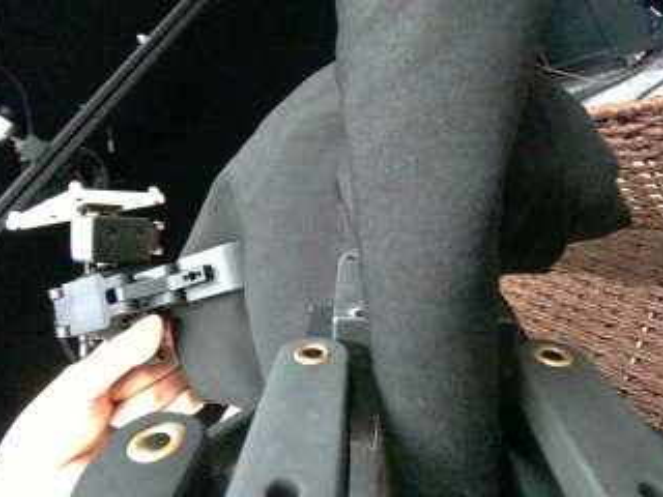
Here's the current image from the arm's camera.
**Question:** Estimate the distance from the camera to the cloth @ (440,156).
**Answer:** About 2.3 inches.

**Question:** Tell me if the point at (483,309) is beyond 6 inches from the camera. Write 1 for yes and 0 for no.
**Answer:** 0

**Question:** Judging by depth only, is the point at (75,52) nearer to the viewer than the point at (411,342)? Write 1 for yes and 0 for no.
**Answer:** 0

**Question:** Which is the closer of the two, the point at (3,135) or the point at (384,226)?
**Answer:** The point at (384,226).

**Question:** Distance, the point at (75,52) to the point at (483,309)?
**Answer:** About 43.8 inches.

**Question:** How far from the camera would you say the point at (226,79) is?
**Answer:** About 43.0 inches.

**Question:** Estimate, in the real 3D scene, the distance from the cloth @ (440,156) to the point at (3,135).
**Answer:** About 42.8 inches.

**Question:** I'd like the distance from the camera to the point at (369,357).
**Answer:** About 3.1 inches.

